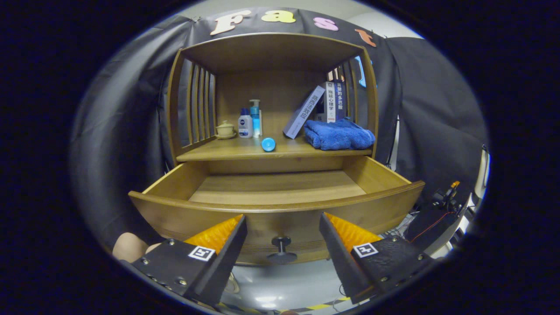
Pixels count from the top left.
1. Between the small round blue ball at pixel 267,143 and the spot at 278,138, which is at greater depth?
spot at 278,138
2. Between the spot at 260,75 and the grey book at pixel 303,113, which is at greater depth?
spot at 260,75
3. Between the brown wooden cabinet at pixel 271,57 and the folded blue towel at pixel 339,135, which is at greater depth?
brown wooden cabinet
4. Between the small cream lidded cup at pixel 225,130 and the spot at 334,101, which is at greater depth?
small cream lidded cup at pixel 225,130
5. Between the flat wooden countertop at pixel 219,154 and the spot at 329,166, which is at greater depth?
spot at 329,166
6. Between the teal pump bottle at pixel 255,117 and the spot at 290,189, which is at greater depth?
teal pump bottle at pixel 255,117
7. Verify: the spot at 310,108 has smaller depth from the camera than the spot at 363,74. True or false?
true
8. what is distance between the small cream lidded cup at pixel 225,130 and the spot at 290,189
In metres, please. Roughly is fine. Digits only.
0.39
